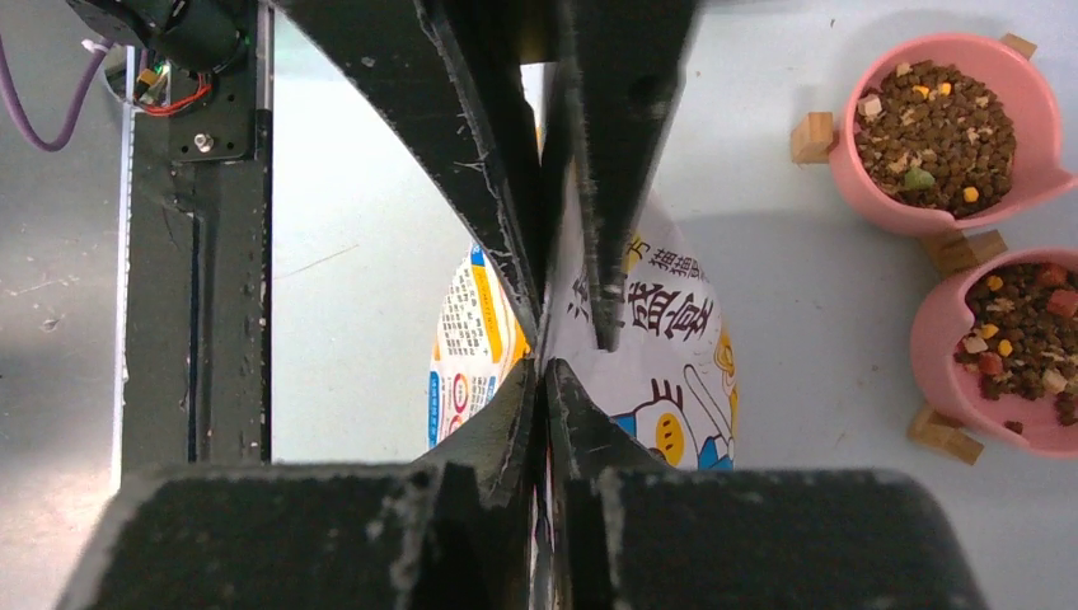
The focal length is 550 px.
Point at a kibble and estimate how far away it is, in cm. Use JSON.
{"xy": [937, 130], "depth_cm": 35.7}
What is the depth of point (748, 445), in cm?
39.2
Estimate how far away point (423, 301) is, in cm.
42.4
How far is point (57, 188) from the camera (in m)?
0.460
